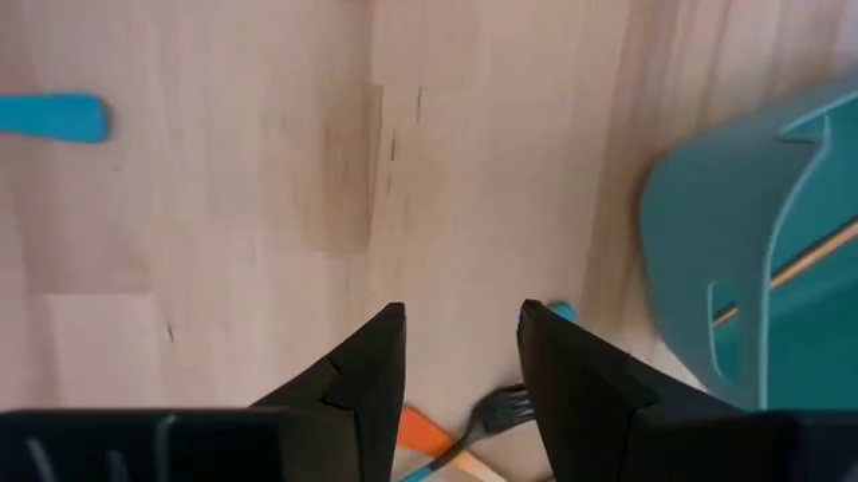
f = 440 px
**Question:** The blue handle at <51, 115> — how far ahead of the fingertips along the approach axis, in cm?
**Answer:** About 7.2 cm

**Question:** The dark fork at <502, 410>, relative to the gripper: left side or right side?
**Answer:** Right

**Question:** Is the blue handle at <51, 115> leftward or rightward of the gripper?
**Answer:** Left

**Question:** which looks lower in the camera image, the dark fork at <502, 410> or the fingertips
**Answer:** The dark fork at <502, 410>

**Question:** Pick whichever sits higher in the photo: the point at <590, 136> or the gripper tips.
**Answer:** The point at <590, 136>

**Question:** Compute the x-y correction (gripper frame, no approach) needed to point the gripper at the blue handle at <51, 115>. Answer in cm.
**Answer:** Left by 15.1 cm; up by 4.4 cm

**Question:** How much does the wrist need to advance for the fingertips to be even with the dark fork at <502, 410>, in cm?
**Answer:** About 9.0 cm

